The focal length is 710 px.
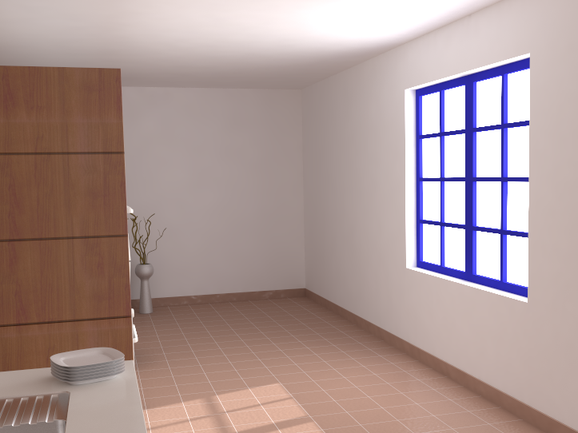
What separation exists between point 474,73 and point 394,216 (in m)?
1.55

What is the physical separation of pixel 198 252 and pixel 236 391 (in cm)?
361

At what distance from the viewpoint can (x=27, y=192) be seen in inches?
132

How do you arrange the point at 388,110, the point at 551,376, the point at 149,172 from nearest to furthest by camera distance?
the point at 551,376 → the point at 388,110 → the point at 149,172

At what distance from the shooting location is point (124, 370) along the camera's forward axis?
2442 mm

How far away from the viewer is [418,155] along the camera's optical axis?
567 cm

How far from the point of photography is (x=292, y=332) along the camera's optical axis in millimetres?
6652

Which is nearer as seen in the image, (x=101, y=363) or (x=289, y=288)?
(x=101, y=363)

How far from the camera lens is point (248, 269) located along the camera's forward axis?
8470 millimetres

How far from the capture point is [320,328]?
6790 millimetres

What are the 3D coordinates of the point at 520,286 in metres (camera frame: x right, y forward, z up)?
(1.43, 4.32, -0.43)

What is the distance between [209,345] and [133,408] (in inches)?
165

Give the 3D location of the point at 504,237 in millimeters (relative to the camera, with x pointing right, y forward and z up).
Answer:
(1385, 4505, -136)

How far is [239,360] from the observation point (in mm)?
5681

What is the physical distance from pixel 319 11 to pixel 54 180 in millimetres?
2041

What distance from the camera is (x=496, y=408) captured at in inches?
171

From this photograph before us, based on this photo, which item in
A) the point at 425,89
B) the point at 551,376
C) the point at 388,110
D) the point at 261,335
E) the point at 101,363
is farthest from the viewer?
the point at 261,335

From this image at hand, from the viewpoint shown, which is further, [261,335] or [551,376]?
[261,335]

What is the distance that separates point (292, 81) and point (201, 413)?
433cm

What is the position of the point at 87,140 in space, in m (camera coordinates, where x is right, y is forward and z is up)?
(-0.95, 3.41, 0.36)

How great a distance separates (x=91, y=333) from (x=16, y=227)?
61cm

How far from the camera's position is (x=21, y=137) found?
10.9 feet

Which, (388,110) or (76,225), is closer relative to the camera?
(76,225)
